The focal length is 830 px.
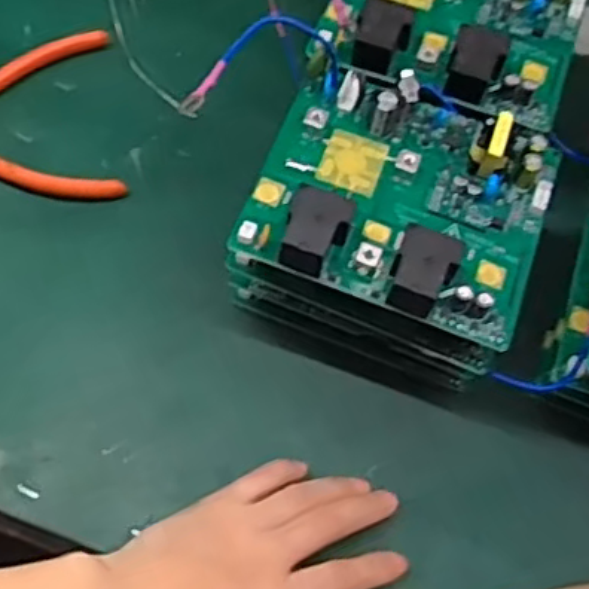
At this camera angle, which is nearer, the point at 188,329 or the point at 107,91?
the point at 188,329

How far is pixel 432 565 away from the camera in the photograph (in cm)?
38.8

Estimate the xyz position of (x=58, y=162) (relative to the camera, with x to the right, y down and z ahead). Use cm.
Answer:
(-13.7, -7.6, 47.5)

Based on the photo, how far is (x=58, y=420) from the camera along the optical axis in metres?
0.41

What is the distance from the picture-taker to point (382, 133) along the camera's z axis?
15.72 inches

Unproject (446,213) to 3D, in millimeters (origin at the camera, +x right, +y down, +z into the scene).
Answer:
(70, -38, 383)

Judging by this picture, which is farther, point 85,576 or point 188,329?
point 188,329

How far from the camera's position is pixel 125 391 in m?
0.41

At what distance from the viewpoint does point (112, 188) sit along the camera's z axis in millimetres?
459

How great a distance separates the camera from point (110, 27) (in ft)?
1.72

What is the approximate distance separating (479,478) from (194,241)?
192 mm

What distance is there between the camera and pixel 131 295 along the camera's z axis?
0.44 m

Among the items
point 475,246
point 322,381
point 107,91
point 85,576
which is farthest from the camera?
point 107,91

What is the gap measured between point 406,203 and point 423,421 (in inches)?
4.34

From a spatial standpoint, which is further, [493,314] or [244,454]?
[244,454]

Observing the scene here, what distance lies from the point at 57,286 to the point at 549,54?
0.937 feet

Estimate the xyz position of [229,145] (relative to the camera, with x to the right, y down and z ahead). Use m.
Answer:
(-0.038, -0.087, 0.480)

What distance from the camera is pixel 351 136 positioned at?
39.8 cm

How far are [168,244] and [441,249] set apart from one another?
16.4 cm

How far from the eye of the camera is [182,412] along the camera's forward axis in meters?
0.41

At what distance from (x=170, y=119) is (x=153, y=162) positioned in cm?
3.5

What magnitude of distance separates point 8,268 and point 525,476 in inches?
11.32

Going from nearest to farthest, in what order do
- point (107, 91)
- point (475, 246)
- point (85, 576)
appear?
1. point (85, 576)
2. point (475, 246)
3. point (107, 91)
